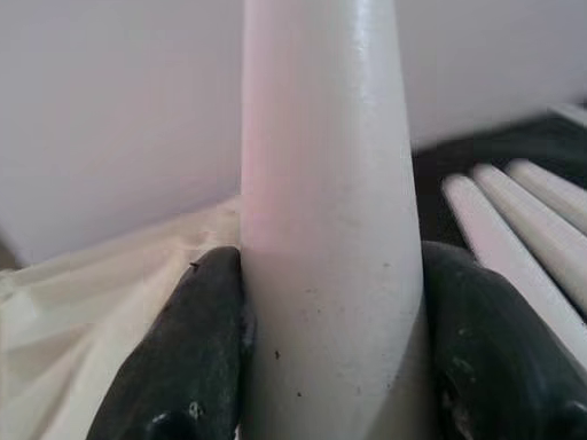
Input: Distance between the spot at pixel (384, 400) and the spot at pixel (368, 99) please
(in m) Just the number.
Output: 0.050
Input: What's the depth to the spot at pixel (368, 99) (m)? Just the number.
Output: 0.081
Input: I want to know how far the spot at pixel (384, 400) is from the camera. (in m) Just the number.
Output: 0.069
Input: The spot at pixel (385, 41) further away than the spot at pixel (563, 246)? Reply YES or NO.
Output: NO
